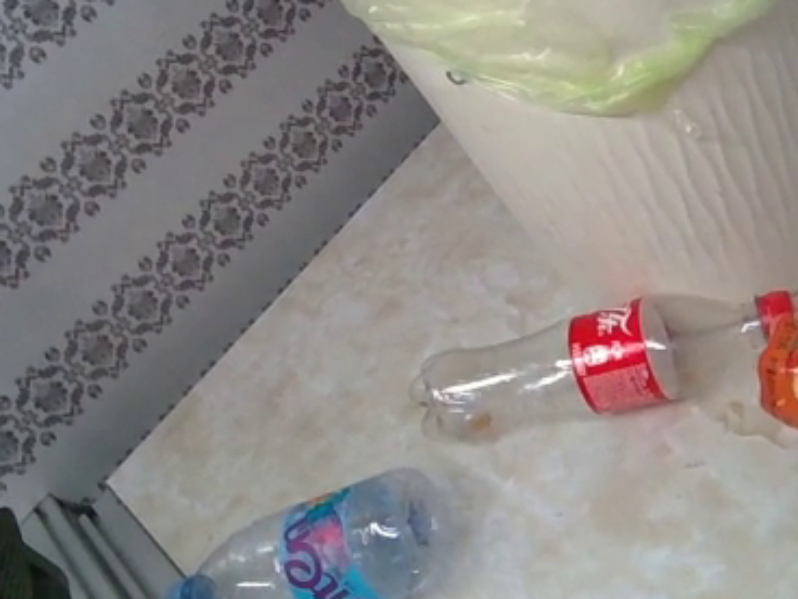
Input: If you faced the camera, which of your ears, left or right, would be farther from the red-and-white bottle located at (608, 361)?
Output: Right.
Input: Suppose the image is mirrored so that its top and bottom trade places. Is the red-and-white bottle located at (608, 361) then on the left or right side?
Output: Right.
